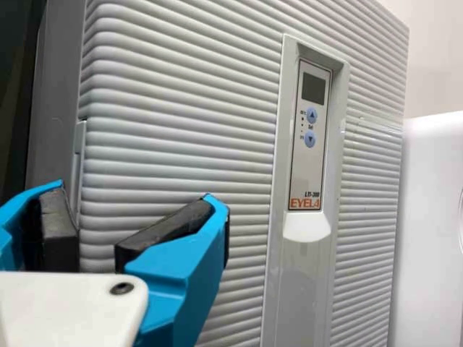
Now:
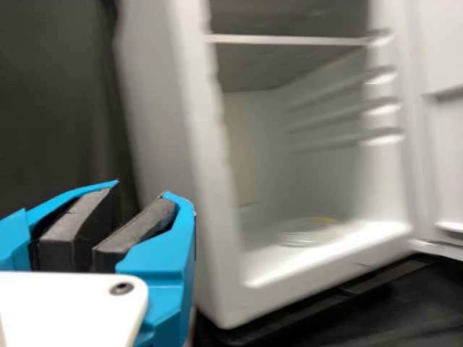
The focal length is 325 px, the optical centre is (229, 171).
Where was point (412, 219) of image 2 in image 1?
out of view
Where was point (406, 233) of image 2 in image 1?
out of view
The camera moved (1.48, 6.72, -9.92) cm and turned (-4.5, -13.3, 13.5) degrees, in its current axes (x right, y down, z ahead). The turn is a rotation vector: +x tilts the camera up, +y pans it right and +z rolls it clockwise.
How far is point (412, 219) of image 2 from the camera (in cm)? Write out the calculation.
In image 1: out of view, so can't triangulate
Depth by eye: about 38.1 cm
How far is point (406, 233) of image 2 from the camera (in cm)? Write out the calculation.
In image 1: out of view, so can't triangulate
Depth by eye: about 37.9 cm
